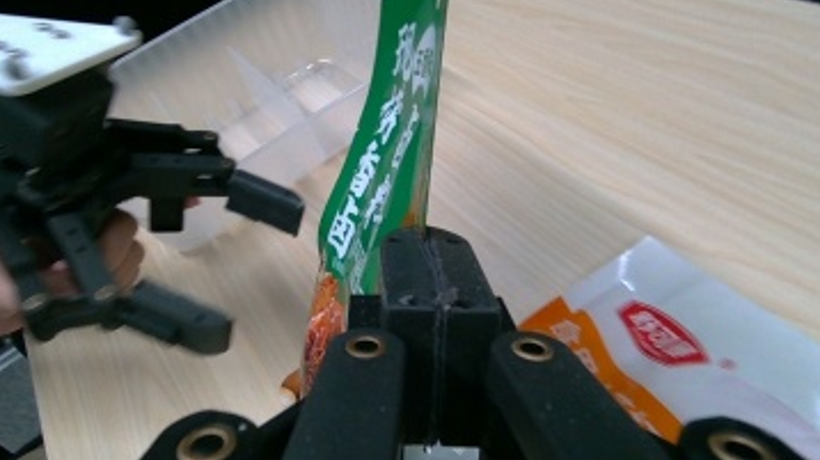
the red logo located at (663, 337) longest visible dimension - 1.5 inches.
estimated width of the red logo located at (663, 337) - 0.8 inches.
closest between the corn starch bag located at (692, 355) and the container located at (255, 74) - The corn starch bag.
